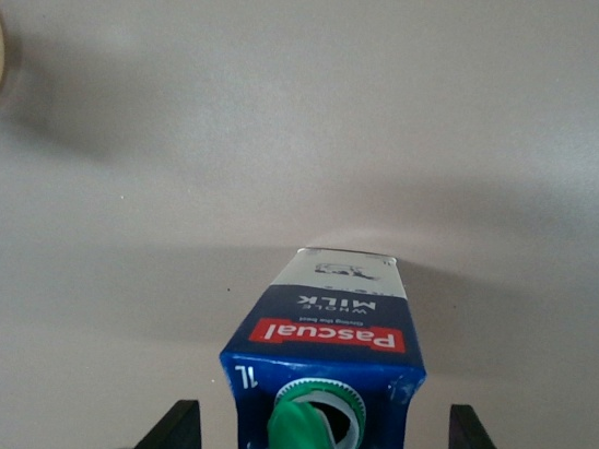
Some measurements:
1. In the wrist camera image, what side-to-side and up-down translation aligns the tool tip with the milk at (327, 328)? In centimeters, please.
right 0 cm, up 4 cm
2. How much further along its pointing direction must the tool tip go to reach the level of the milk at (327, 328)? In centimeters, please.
~1 cm
